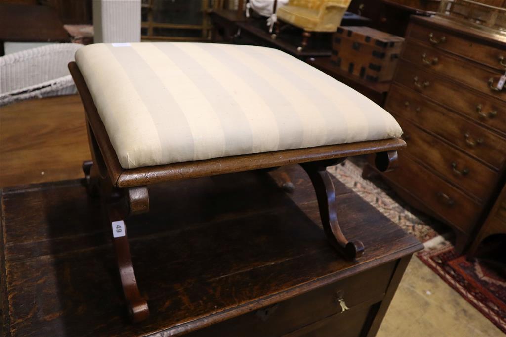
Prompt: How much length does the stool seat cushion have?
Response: Somewhere around 49.9 centimeters.

